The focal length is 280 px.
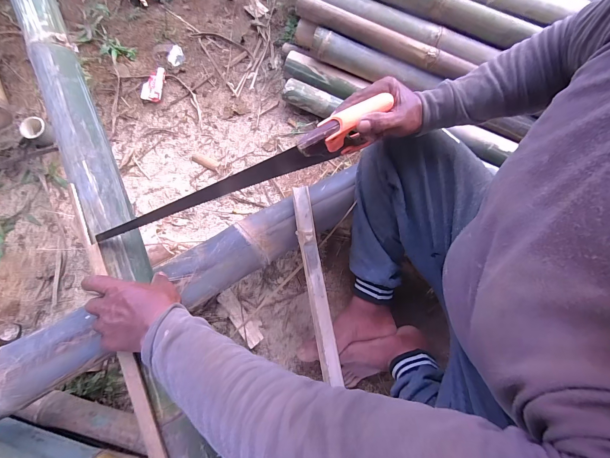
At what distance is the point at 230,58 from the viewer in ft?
2.572

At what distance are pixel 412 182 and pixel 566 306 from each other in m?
0.344

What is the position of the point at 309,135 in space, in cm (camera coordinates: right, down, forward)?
(0.6, -12.6, 38.2)

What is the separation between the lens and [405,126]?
0.391 m

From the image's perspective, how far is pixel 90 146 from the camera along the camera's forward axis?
1.454ft

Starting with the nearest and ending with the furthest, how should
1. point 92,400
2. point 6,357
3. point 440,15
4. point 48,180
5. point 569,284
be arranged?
point 569,284
point 6,357
point 92,400
point 440,15
point 48,180

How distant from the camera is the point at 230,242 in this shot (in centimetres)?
50.3

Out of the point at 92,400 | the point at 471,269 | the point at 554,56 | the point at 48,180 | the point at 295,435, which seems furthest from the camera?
the point at 48,180

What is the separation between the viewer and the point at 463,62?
629mm

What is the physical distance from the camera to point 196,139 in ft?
2.392

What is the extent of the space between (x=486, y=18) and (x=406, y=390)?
2.569 feet

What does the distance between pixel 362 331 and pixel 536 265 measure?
1.423 feet

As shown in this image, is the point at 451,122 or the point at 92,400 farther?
the point at 92,400

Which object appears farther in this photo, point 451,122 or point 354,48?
point 354,48

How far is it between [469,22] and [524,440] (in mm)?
797

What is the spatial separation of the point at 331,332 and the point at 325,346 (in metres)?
0.027

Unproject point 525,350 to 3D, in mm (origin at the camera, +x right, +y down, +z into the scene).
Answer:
(133, 74, 172)

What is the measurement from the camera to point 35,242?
66.5 cm

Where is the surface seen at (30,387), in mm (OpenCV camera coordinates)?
(-398, 230, 410)

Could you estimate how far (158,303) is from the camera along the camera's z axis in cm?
35.7

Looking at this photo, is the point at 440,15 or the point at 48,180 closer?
the point at 440,15

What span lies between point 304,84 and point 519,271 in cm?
64.7

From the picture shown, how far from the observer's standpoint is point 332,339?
20.41 inches
